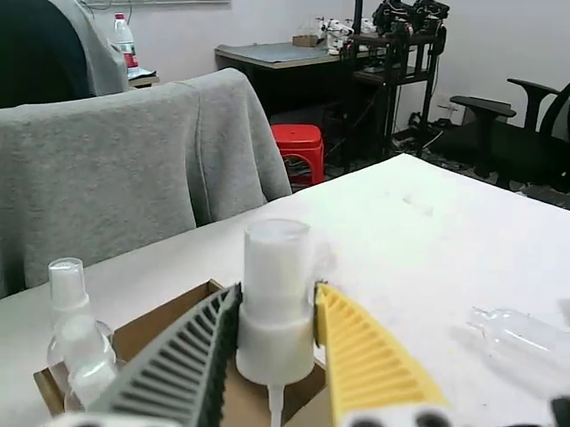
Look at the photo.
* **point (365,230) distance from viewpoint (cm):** 62
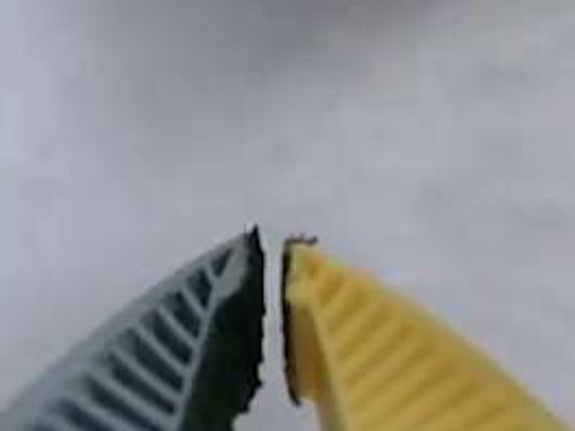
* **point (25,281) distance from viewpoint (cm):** 16
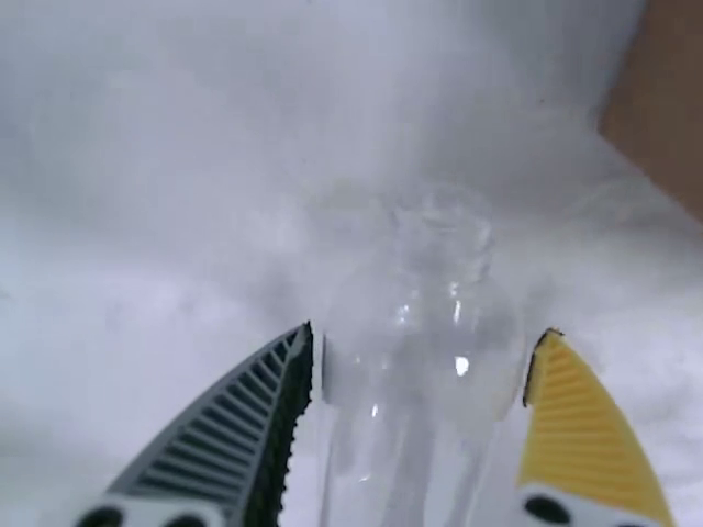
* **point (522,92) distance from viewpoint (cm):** 11
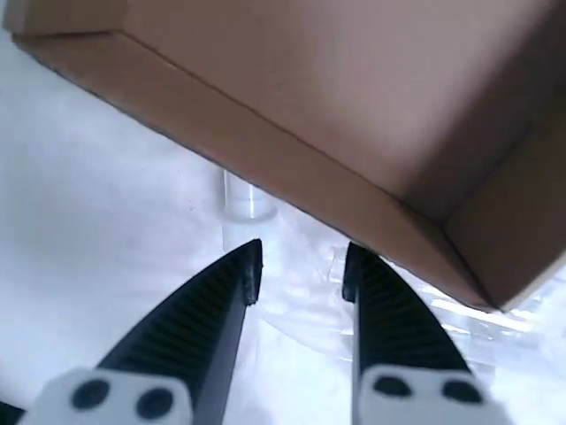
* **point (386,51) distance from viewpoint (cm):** 14
